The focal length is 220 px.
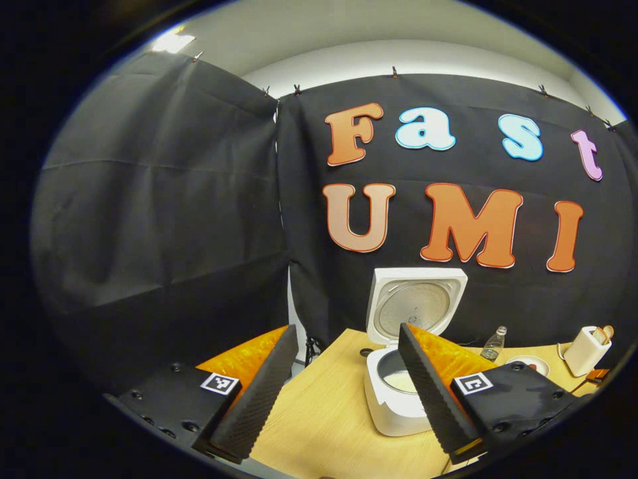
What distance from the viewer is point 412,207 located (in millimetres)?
709

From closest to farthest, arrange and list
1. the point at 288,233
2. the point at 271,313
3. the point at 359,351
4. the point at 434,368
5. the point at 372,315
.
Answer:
the point at 434,368
the point at 372,315
the point at 359,351
the point at 271,313
the point at 288,233

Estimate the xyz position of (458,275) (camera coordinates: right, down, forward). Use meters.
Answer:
(0.317, 0.094, 0.403)

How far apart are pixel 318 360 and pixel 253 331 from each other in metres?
0.34

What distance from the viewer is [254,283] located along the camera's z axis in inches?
32.88

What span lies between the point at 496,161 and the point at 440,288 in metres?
0.57

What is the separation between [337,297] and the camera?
1.03 metres

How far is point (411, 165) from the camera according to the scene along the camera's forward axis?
69.3 cm

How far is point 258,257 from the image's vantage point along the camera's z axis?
2.844 ft

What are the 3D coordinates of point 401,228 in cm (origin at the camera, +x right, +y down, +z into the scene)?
(30.4, -4.8, 74.7)

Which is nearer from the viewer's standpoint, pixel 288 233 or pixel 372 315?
pixel 372 315

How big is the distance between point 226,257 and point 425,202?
74.0 centimetres

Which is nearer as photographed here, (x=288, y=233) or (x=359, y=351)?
(x=359, y=351)

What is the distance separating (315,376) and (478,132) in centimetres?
112.2

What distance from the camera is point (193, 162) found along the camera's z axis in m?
0.58

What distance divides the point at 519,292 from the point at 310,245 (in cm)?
95.8

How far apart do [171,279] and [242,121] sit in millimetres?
798

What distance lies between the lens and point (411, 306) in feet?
1.47

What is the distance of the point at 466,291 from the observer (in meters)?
0.62

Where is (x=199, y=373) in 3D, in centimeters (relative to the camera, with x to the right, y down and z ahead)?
(-5.8, 6.9, 6.8)

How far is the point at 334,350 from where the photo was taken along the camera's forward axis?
28.01 inches

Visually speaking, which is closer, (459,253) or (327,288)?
(459,253)

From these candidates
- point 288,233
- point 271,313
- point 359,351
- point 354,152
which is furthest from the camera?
point 288,233
